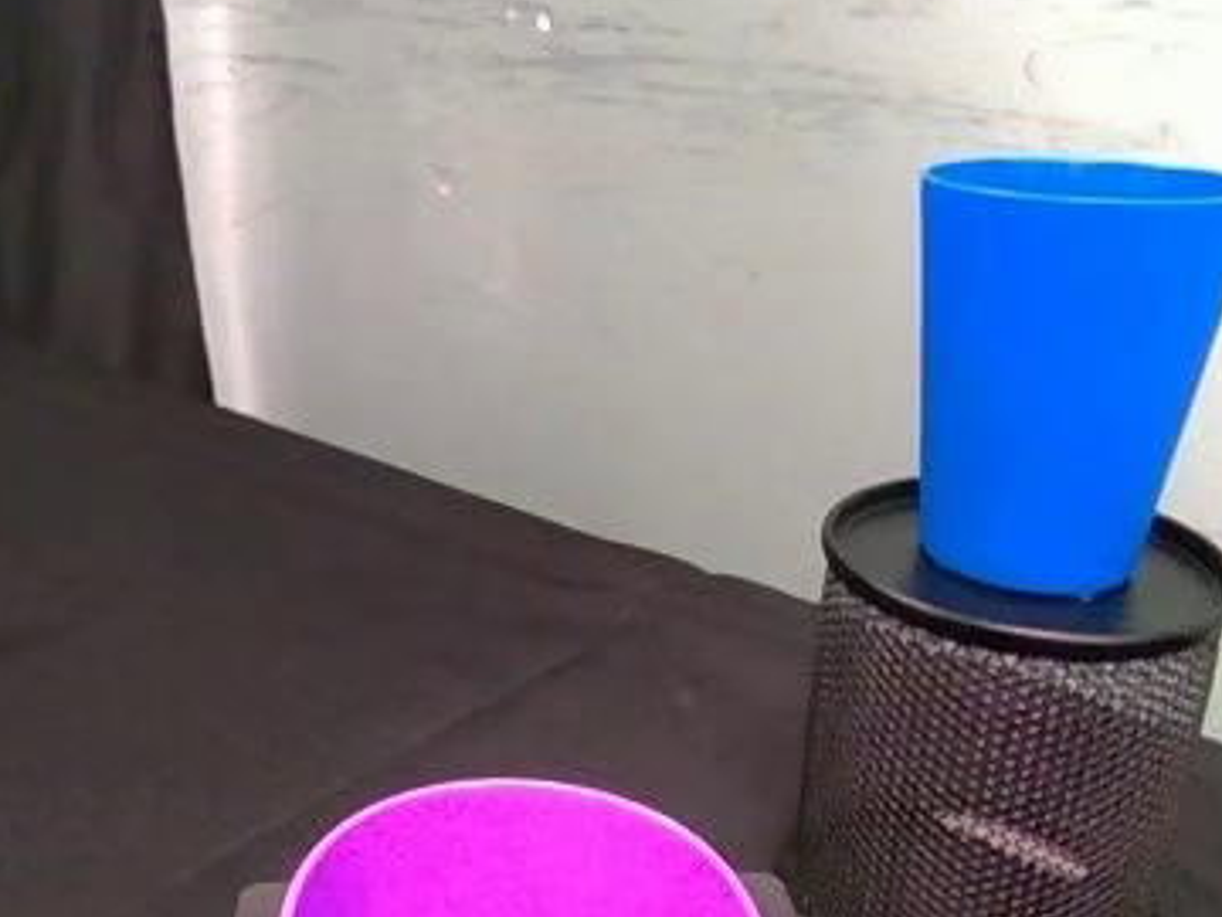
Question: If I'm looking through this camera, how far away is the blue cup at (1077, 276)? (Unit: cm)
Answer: 24.4 centimeters

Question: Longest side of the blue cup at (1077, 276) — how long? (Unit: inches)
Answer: 3.8 inches

